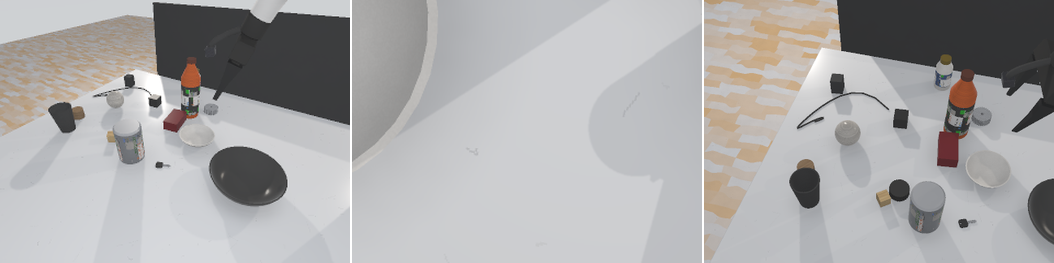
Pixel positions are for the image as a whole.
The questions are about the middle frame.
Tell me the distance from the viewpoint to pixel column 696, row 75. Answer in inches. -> The depth is 9.7 inches.
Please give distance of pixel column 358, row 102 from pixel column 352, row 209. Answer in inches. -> Somewhere around 1.6 inches.
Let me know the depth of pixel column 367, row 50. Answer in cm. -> Depth: 23.5 centimetres.
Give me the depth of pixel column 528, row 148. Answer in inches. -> Close to 9.7 inches.
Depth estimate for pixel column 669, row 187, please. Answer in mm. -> Approximately 251 millimetres.
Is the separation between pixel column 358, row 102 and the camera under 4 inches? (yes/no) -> No.
